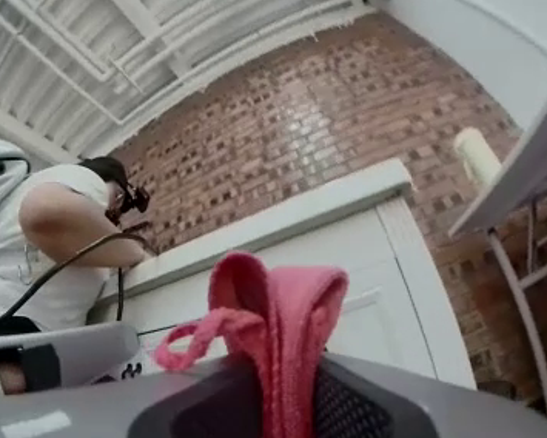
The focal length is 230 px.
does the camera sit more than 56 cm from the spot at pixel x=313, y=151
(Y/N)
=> Y
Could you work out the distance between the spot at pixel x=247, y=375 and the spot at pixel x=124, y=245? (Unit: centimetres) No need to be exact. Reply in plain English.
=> approx 48 cm
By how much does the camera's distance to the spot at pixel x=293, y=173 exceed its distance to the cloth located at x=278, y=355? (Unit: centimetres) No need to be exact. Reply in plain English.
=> My estimate is 98 cm.
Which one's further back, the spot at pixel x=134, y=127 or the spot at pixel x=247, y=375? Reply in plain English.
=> the spot at pixel x=134, y=127
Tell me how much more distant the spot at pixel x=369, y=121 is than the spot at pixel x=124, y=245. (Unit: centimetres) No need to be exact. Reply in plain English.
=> 58 cm, approximately.
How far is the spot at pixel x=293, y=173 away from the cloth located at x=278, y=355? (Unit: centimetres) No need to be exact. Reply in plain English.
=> That's roughly 102 cm.
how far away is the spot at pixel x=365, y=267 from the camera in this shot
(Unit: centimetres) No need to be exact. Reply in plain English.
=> 34 cm.
